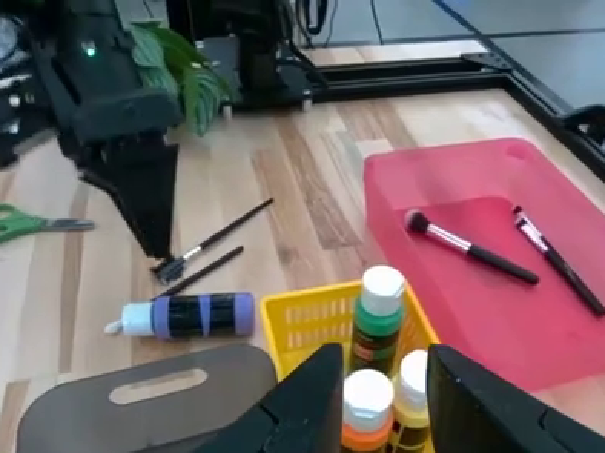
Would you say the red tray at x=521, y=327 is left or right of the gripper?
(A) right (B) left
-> A
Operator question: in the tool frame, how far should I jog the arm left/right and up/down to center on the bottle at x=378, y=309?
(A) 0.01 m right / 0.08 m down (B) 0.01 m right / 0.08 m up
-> A
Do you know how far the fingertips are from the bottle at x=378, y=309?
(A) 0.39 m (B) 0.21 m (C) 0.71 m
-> B
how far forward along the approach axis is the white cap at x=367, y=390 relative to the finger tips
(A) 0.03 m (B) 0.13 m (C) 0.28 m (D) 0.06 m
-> B
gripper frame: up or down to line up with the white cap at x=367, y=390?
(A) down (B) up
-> A
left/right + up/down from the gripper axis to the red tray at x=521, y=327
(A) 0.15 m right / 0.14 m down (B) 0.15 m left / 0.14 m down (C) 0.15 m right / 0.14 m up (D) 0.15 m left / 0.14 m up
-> A
